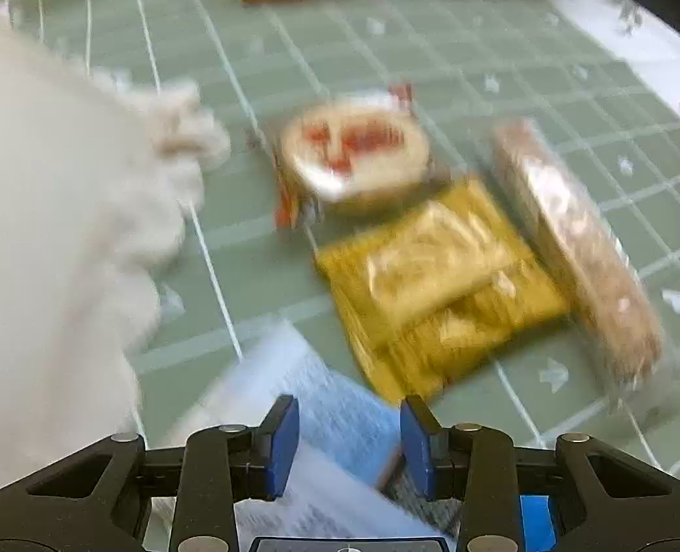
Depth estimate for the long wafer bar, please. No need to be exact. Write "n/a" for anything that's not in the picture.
Approximately 8 inches.

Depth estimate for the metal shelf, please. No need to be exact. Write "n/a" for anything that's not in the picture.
n/a

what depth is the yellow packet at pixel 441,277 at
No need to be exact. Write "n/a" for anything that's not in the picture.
The camera is 8 inches from the yellow packet at pixel 441,277.

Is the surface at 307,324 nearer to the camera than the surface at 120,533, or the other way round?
The surface at 120,533 is closer.

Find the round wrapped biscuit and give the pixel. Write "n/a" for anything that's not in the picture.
353,153

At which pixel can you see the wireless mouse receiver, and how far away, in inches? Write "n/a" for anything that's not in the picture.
n/a

